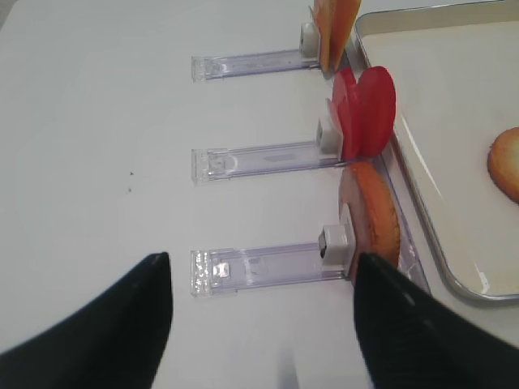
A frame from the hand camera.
- Should the end effector go left or right so it's aligned with the upright bun at (375, 217)? Reply in plain English.
- The answer is right.
- How much more forward travel do the fingers need to be level with the upright bun at (375, 217)? Reply in plain English.
- The upright bun at (375, 217): 116 mm.
- What's the offset between my fingertips and the tomato slices at (366, 109), per axis of my own frame? Reply in plain English.
- To get to the tomato slices at (366, 109): 90 mm right, 1 mm up and 226 mm forward.
